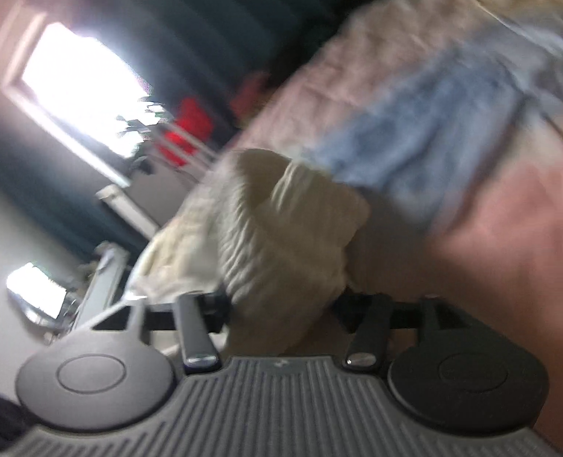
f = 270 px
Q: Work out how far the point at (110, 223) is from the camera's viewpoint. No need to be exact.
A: Somewhere near 67 inches.
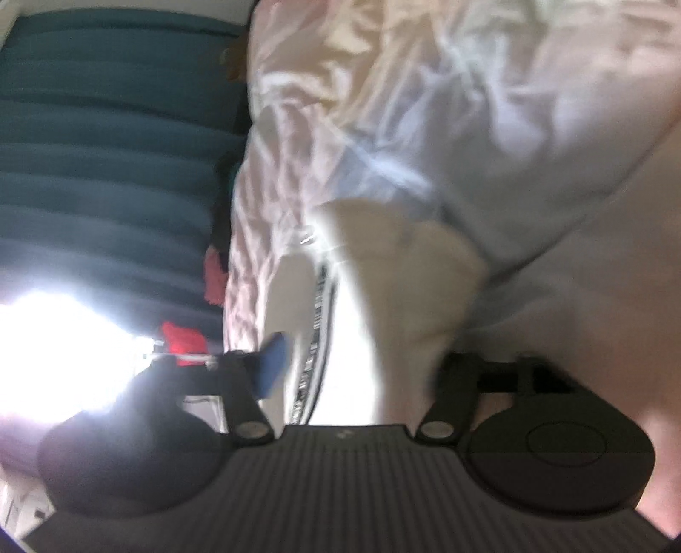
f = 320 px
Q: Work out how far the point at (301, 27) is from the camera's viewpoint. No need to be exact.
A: Somewhere near 15 inches.
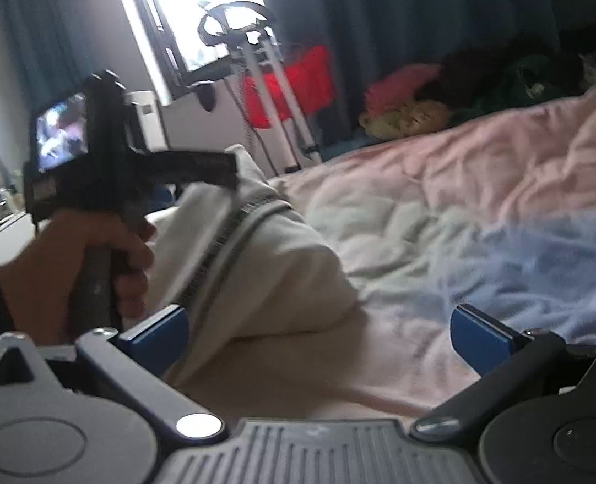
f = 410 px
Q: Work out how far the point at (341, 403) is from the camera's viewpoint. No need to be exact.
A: Somewhere near 10 inches.
